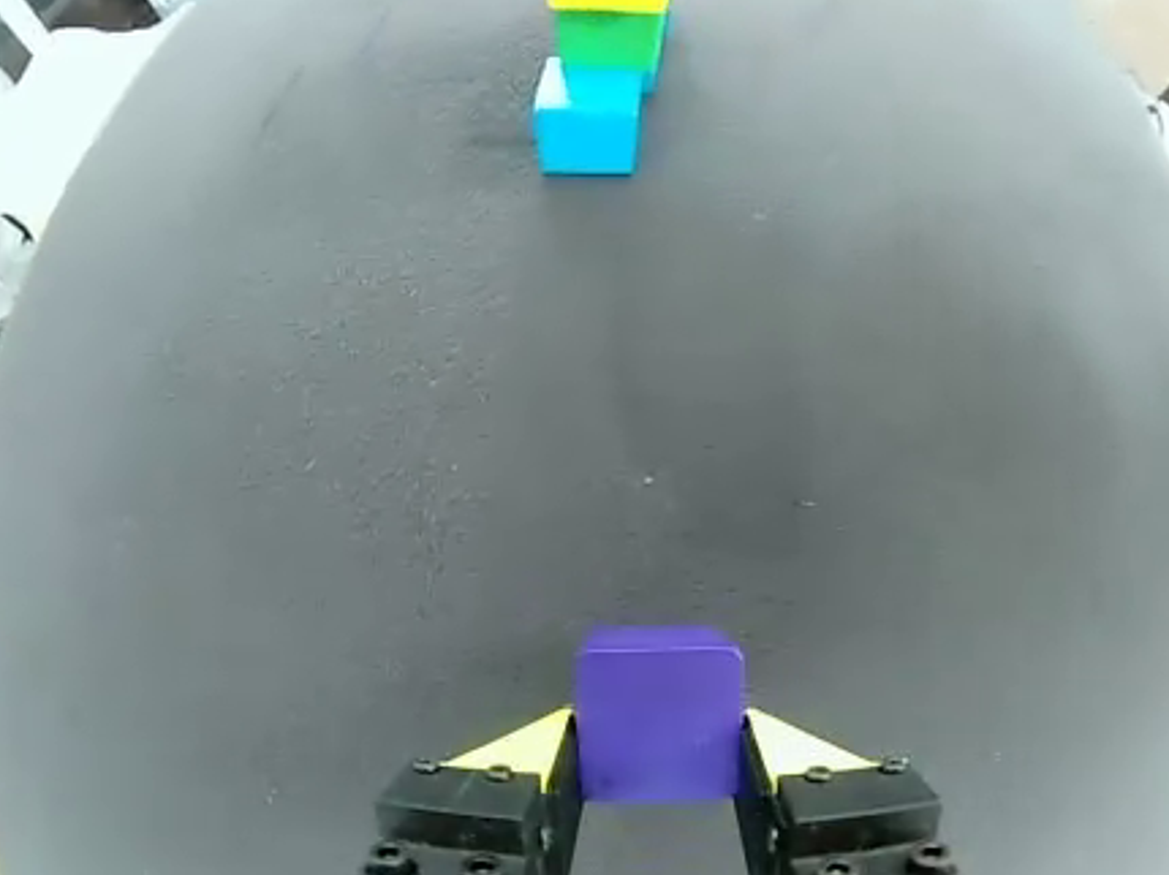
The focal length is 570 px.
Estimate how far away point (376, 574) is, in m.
0.144
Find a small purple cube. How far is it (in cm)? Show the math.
Position in the image: (659, 686)
Endpoints: (577, 714), (743, 714)
Apparent span = 743 - 577 = 166 px
Physical span ≈ 3.1 cm
Distance from the camera = focal length × physical span / apparent span = 570 × 3.1 / 166 = 10.6 cm
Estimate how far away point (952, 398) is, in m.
0.164
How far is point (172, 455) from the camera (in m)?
0.143
